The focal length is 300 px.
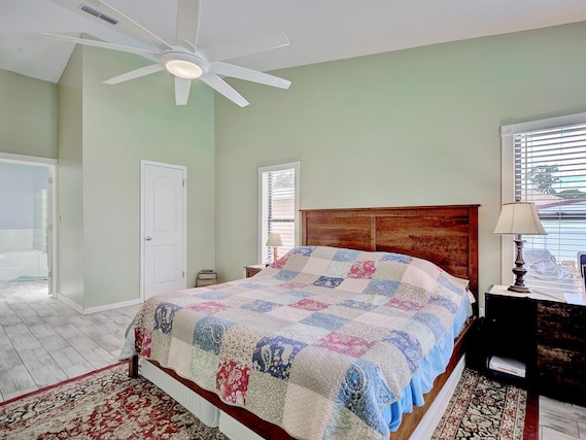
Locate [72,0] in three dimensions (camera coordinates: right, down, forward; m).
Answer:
(-2.14, -2.14, 2.99)

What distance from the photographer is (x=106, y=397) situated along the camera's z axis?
6.96ft

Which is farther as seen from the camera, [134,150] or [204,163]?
[204,163]

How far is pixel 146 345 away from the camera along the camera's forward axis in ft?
7.02

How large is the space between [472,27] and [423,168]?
1282 millimetres

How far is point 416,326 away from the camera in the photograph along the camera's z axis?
1711 mm

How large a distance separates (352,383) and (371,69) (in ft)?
10.9

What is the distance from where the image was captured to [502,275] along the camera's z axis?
2675mm

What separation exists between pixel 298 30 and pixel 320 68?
822 millimetres

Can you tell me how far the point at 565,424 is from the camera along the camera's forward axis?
5.86ft

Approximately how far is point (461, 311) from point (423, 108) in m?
2.02

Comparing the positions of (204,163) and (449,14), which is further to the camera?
(204,163)

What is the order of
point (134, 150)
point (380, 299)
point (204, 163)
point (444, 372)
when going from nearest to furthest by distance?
point (444, 372)
point (380, 299)
point (134, 150)
point (204, 163)

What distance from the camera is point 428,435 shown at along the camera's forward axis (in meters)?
1.64

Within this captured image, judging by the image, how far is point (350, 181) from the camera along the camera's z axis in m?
3.58

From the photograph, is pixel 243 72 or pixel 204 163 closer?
pixel 243 72

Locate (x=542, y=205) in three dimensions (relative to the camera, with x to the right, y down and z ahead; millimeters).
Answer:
(2107, -122, 2489)

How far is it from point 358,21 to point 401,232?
2.07 m

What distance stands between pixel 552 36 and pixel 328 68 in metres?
2.20

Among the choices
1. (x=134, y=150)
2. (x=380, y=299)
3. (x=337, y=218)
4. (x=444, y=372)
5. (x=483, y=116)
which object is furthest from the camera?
(x=134, y=150)

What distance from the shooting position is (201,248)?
203 inches

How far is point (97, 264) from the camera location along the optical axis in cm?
404

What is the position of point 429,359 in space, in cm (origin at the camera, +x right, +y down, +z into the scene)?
(74, 75, 161)
